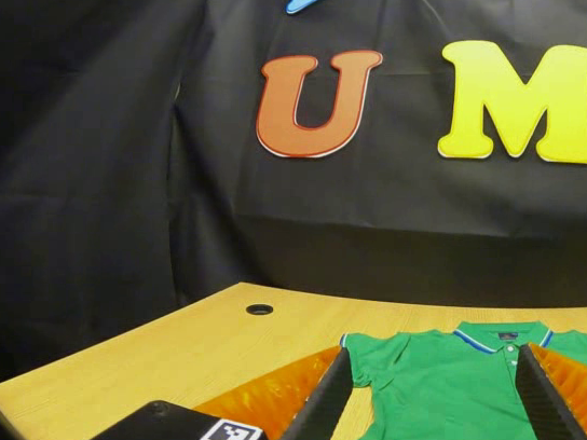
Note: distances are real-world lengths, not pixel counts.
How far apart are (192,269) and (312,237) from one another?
0.371 meters

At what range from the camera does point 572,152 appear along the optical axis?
468mm

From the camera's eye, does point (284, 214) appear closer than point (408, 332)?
No

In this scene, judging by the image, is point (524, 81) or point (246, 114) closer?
point (524, 81)

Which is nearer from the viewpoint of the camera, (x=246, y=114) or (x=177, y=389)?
(x=177, y=389)

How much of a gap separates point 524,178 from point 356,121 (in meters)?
0.370

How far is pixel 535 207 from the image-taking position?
0.509m

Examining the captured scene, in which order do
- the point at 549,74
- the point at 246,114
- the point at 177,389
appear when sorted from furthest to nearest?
1. the point at 246,114
2. the point at 549,74
3. the point at 177,389

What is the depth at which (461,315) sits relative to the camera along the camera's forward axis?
1.838ft

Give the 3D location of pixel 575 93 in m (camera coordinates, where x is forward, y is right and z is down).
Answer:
(0.457, 0.514, -0.295)

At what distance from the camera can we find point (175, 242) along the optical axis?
34.89 inches

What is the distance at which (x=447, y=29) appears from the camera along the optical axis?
0.597 meters

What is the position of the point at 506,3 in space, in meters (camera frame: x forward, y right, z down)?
(0.527, 0.410, -0.574)

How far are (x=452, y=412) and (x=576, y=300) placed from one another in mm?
437

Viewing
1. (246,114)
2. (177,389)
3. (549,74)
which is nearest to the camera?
(177,389)

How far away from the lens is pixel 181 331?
0.529m

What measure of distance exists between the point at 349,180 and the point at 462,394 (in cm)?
49.9

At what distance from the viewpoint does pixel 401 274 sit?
25.45 inches

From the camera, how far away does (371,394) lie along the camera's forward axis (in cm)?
34.9

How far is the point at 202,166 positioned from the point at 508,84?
72.5 centimetres

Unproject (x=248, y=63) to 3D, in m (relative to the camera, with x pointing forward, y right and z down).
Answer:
(0.817, -0.154, -0.443)

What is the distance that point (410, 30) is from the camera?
2.120 feet

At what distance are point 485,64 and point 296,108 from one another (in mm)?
428
